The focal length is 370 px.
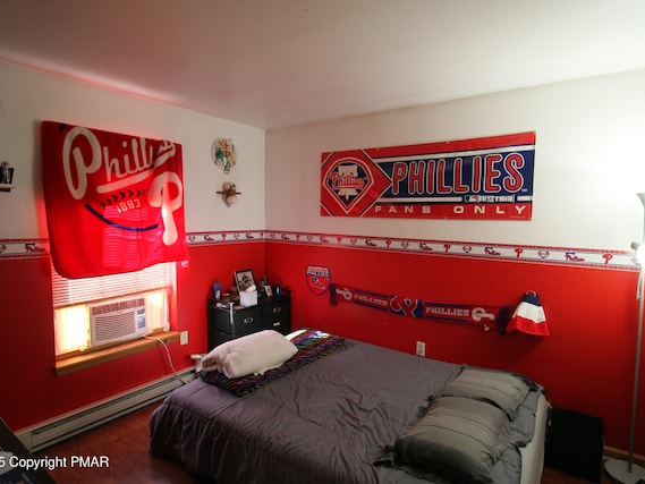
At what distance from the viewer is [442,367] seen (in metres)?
2.74

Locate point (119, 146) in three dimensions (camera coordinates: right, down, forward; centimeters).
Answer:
(-157, -74, 288)

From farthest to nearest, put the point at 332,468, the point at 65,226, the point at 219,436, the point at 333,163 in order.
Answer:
the point at 333,163, the point at 65,226, the point at 219,436, the point at 332,468

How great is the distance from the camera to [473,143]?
2856 mm

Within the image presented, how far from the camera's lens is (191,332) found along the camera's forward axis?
3.57 meters

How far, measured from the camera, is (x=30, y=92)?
248 cm

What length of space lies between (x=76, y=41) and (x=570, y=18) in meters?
2.53

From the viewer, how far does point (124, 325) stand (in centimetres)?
307

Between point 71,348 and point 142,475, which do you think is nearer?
point 142,475

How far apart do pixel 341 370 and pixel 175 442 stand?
1.17 m

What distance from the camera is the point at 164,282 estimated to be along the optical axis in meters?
3.44

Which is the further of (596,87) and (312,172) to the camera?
(312,172)

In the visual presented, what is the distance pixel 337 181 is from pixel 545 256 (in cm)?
190

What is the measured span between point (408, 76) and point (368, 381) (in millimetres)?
2088

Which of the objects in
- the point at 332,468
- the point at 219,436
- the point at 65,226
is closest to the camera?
the point at 332,468

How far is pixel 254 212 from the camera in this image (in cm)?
413

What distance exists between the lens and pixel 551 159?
8.44ft

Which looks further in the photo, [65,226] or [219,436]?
[65,226]

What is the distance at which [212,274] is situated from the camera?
3.72 meters

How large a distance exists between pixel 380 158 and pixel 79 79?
2.40 metres

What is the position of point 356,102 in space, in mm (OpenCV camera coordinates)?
(285, -1158, 3069)

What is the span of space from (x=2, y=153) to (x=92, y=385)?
176 centimetres

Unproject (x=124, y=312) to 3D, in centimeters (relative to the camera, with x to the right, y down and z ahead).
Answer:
(-163, 58, 306)
